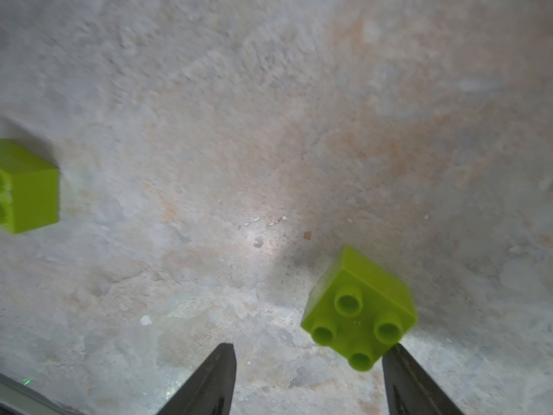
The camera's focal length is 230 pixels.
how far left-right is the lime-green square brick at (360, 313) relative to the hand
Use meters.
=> 0.018 m to the right
